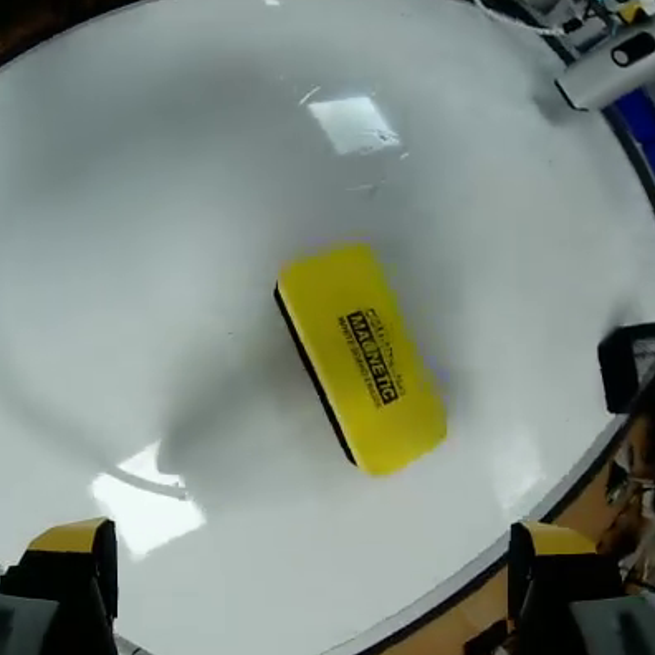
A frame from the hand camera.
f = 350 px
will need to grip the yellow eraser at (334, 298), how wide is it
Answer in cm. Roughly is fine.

Just about 5 centimetres.

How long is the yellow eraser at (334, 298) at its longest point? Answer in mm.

Looks like 109 millimetres.

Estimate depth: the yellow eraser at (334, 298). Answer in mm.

The depth is 156 millimetres.

